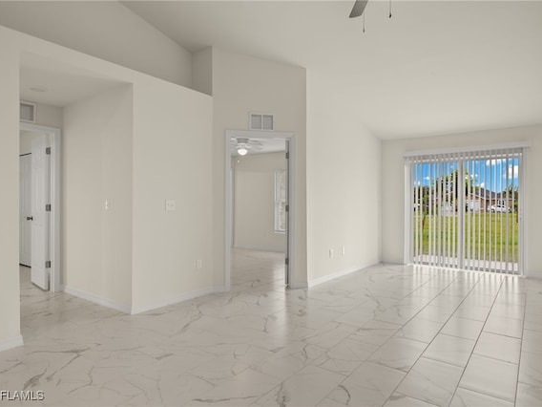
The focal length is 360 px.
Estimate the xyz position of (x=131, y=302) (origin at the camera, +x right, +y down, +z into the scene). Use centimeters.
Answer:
(-153, 108, 404)

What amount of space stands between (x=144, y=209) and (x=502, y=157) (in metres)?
5.72

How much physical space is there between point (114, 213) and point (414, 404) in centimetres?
356

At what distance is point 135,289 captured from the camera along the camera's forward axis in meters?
4.08

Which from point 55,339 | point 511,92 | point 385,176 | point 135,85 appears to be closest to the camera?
point 55,339

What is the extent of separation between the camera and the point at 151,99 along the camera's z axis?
4.21m

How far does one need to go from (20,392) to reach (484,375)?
3.12m

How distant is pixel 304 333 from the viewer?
3.38 metres

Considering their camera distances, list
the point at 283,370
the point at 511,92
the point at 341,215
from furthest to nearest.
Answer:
the point at 341,215
the point at 511,92
the point at 283,370

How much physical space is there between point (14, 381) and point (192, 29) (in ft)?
13.3

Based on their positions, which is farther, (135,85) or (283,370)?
(135,85)

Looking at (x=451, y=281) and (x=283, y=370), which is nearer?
(x=283, y=370)

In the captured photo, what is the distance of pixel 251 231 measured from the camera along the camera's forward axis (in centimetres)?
984

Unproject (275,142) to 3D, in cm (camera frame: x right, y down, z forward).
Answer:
(10, -132, 793)

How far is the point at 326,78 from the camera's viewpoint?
5.26m

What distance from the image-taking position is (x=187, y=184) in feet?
15.1

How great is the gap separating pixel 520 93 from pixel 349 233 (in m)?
3.21

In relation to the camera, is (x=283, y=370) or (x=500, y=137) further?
(x=500, y=137)

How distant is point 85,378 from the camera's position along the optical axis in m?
2.56

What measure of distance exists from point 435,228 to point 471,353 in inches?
165

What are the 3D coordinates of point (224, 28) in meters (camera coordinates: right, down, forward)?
(-0.56, -2.14, 4.48)

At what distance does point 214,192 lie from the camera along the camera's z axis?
4.94 m

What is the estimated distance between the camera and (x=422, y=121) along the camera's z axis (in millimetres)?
6175
